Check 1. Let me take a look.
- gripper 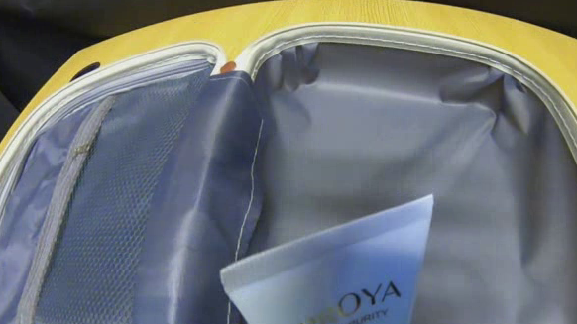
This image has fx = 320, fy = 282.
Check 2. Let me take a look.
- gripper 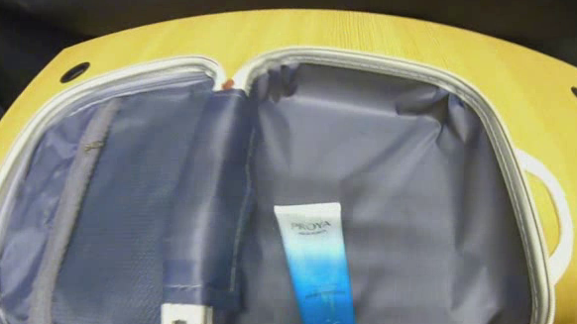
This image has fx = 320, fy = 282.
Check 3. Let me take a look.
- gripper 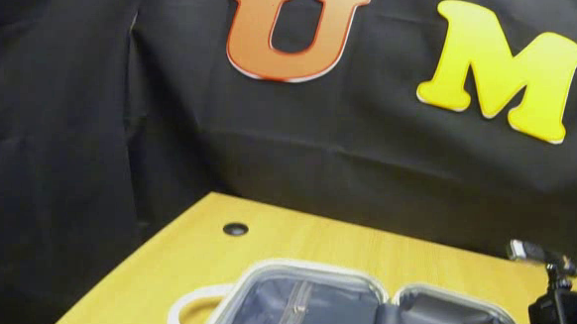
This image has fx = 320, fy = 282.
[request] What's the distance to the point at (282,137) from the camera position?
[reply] about 70.2 cm
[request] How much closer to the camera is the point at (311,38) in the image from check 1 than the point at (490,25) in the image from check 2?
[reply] 24.2 cm
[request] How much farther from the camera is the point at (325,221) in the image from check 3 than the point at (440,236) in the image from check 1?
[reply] 55.7 cm
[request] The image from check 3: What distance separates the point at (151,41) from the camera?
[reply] about 72.8 cm
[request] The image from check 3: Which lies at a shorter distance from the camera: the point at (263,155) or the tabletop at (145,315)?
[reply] the tabletop at (145,315)
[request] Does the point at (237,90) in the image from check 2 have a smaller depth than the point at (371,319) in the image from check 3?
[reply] yes
